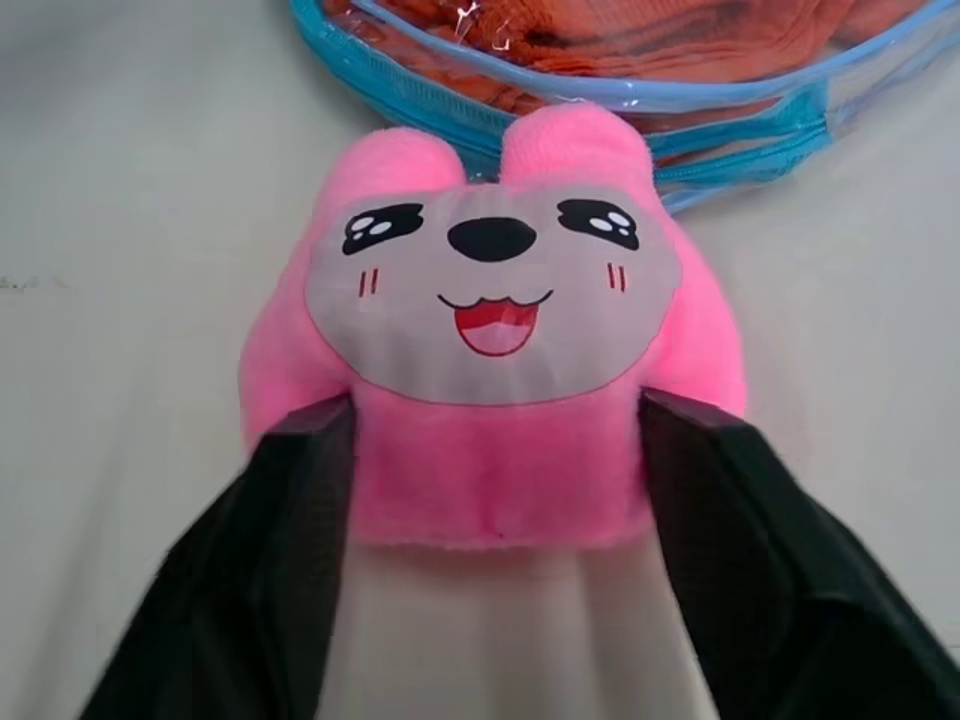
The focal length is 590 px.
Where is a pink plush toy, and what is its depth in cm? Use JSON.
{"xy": [495, 323], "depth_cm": 9.1}
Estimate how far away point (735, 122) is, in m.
0.148
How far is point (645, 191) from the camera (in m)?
0.122
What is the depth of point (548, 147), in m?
0.127
